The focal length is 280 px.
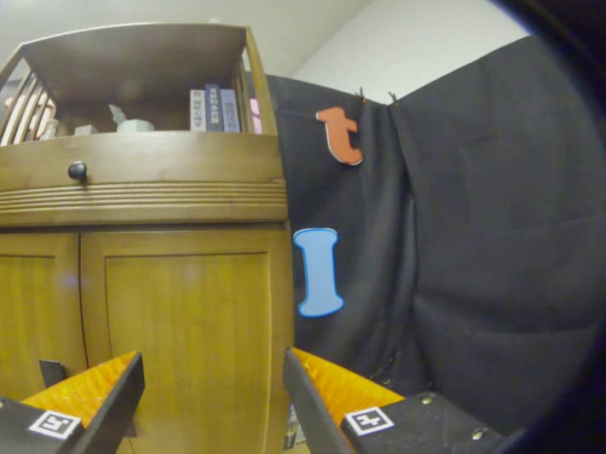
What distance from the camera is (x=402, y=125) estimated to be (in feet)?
3.614

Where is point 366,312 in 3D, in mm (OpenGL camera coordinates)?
(237, -323, -900)

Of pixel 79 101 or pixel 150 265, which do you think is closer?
pixel 150 265

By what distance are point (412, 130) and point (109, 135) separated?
1.124 meters

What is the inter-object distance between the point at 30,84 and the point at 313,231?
1013mm

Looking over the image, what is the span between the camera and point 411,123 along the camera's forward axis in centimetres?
106.2

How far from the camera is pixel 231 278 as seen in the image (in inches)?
13.07

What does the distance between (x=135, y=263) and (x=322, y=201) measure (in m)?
0.703

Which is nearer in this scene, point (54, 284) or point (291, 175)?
point (54, 284)

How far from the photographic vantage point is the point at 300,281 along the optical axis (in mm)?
840

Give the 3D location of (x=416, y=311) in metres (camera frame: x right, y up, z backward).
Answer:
(0.460, -0.343, -0.948)

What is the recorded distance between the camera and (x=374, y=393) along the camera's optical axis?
99mm

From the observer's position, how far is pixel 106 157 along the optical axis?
284 mm

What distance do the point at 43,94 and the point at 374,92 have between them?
1446 millimetres

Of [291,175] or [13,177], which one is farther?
[291,175]

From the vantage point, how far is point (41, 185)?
0.231 meters

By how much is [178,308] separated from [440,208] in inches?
37.60

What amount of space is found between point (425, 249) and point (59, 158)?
109.3cm

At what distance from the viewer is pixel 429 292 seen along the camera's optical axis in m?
0.918

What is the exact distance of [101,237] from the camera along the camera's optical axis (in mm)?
266

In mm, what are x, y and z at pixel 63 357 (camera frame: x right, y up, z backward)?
(-289, -195, -208)
